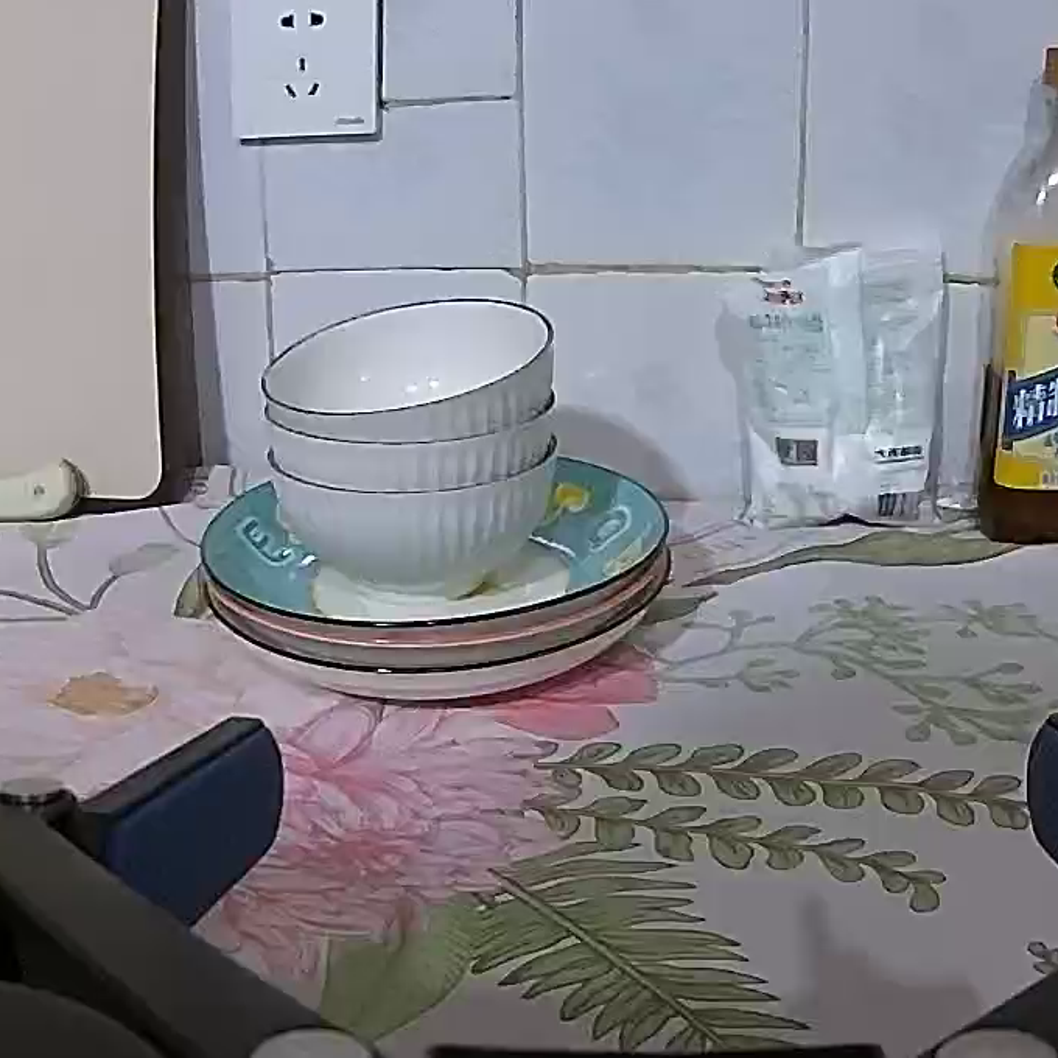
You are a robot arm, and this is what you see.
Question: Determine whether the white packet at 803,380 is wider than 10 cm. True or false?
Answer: False.

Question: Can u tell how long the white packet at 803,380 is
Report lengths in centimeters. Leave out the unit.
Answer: 13.8

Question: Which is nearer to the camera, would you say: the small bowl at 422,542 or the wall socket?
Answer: small bowl

